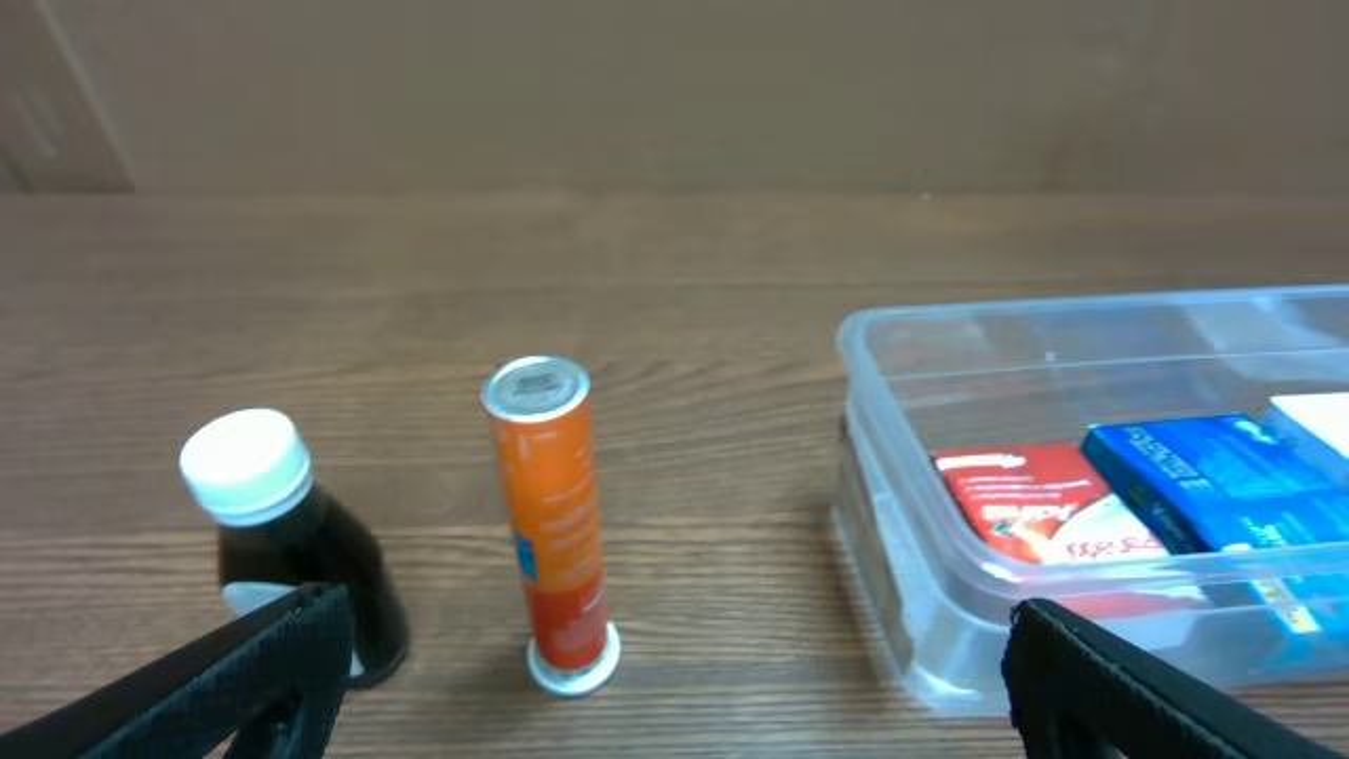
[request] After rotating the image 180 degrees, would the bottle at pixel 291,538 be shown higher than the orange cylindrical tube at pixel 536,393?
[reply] Yes
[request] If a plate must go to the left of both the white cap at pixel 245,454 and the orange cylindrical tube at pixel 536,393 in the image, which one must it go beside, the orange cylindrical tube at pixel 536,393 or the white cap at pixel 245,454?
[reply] The white cap
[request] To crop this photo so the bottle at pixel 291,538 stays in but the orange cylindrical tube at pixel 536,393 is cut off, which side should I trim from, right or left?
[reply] Right
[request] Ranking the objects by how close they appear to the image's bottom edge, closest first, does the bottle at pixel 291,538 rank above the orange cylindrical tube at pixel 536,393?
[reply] Yes
